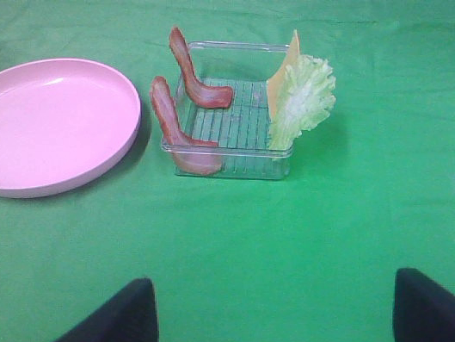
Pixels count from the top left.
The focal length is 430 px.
would 190 mm of forward travel leave the gripper short of the bacon strip at (206, 96)
Answer yes or no.
Yes
Side of the bacon strip at (206, 96) with respect to the end effector: left or right?
Left
